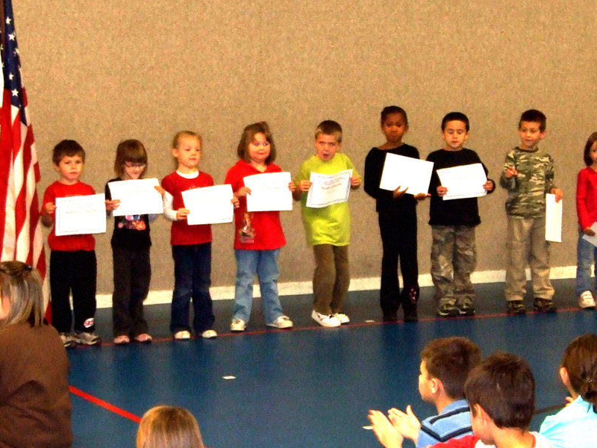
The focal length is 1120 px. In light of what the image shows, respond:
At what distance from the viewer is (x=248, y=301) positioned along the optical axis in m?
7.80

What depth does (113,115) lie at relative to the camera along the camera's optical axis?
867 centimetres

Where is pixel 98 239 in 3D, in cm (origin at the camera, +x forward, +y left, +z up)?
(865, 154, -12)

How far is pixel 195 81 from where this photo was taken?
887 cm

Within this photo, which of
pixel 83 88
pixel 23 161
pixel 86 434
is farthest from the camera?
pixel 83 88

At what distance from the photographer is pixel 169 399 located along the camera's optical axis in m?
5.88

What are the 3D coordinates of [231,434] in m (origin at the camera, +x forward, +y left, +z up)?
(5.24, 0.31, -0.98)

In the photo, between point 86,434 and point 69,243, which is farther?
point 69,243

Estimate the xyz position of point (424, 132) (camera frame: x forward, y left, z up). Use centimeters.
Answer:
(951, -106, 77)

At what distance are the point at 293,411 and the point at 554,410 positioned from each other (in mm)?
1293

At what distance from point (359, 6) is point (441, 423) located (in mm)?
6380

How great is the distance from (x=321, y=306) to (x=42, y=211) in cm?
204

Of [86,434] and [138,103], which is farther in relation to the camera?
[138,103]

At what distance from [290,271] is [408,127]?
153cm

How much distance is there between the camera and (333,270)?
7.93 m

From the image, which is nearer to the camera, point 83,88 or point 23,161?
point 23,161

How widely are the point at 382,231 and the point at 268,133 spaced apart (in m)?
1.11

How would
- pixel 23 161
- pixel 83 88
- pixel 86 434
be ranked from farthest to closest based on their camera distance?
1. pixel 83 88
2. pixel 23 161
3. pixel 86 434

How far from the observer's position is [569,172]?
9.97m

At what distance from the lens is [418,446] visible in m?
3.34

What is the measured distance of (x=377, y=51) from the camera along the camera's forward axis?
9.33 m

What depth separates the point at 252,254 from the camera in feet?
25.7

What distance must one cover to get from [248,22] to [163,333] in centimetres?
273
